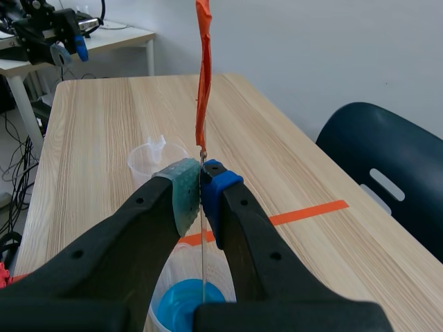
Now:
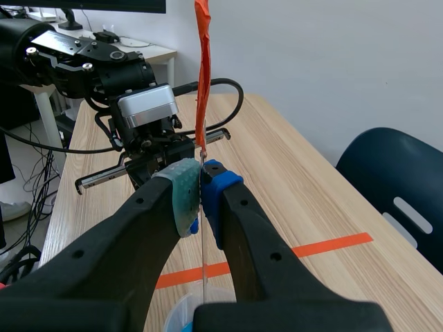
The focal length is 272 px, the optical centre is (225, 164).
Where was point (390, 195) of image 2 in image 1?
[366, 167]
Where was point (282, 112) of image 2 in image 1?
[263, 92]
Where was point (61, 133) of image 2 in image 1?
[39, 120]
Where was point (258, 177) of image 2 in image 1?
[239, 153]
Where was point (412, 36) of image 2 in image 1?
[387, 12]
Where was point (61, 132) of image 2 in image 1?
[38, 119]
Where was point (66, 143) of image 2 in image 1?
[44, 130]
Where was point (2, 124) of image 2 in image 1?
out of view
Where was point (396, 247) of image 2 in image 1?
[370, 212]
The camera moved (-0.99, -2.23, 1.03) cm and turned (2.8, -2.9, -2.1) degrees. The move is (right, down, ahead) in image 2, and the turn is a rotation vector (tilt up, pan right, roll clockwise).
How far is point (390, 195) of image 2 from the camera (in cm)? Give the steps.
Match in image 1: (366, 167)
Lens distortion: small
Without the rotation = (366, 167) rotated by (-2.8, 2.9, 2.1) degrees = (384, 186)
Shift in y = 186 - 195 = -9 px, too small to triangulate
Estimated depth: about 67.9 cm
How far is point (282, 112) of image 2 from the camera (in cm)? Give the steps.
Match in image 1: (263, 92)
Lens distortion: small
Without the rotation = (263, 92) rotated by (-2.8, 2.9, 2.1) degrees = (279, 107)
Shift in y = 107 - 112 = -5 px, too small to triangulate
Estimated depth: about 120.2 cm
